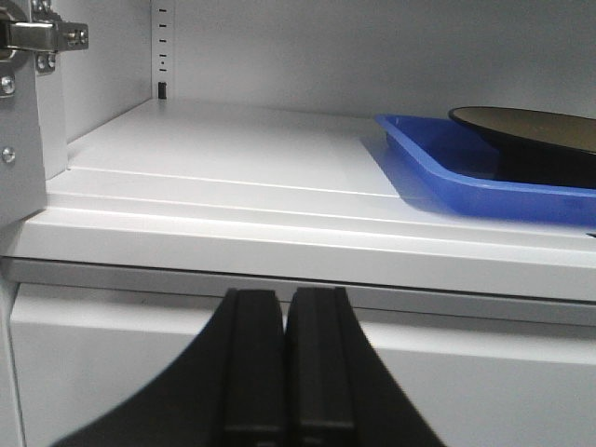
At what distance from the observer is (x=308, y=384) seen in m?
0.079

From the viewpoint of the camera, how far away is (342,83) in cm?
67.7

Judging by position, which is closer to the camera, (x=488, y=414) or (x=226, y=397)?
(x=226, y=397)

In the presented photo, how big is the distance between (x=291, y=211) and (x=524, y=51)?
0.548m

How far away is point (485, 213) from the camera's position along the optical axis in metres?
0.316

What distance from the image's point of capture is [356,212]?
314 mm

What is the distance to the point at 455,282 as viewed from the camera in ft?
0.938

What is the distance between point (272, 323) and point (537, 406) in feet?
1.000

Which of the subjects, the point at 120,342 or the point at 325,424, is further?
the point at 120,342

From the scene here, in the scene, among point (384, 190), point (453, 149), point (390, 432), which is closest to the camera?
point (390, 432)

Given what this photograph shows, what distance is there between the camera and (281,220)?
0.972 ft

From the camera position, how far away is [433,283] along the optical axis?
28.6 cm

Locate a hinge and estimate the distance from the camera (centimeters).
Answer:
(42, 38), 23.1 centimeters

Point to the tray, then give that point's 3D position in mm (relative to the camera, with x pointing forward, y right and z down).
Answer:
[438,168], at (323, 106, -25)

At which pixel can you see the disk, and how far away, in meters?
(531, 126), 0.514 meters

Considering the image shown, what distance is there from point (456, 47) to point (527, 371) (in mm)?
495

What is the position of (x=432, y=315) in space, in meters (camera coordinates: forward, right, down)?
(0.304, 0.096, 0.074)

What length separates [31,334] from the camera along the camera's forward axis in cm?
29.8

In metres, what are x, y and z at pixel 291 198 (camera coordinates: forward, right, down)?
(0.328, 0.003, -0.003)

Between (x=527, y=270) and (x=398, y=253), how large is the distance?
0.267ft
